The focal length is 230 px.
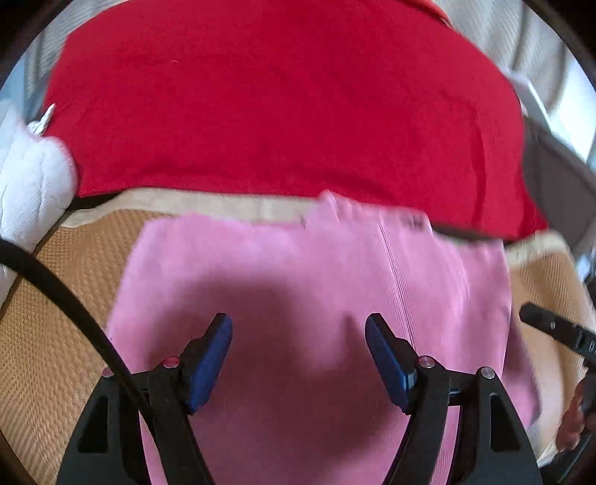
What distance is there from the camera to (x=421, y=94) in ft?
0.983

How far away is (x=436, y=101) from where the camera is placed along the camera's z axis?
30.5cm

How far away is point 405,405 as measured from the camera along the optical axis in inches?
2.50

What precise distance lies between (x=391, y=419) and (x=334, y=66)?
449 millimetres

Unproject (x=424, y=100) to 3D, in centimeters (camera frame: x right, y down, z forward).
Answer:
(23.1, -28.8, 30.3)

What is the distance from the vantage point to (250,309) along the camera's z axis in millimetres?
160

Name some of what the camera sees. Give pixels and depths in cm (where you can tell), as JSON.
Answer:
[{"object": "tan woven mat", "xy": [56, 336]}, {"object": "pink ribbed knit garment", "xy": [282, 283], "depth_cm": 18.1}, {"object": "broad red cloth", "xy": [282, 103], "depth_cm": 29.0}]

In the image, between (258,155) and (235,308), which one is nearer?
(235,308)

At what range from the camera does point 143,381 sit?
0.062 metres

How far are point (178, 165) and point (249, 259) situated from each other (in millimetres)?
219

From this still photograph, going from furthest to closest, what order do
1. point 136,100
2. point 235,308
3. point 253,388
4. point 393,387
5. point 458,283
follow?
point 136,100 > point 458,283 > point 235,308 > point 253,388 > point 393,387

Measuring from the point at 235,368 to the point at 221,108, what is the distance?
33.9 cm

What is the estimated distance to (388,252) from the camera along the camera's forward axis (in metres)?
0.198

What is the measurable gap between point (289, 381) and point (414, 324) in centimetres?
10.3

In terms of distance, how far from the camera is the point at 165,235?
0.184 metres

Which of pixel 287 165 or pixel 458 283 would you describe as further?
pixel 287 165

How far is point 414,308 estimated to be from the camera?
16.6cm

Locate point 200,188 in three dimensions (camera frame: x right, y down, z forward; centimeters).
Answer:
(-14.7, -9.9, 30.5)
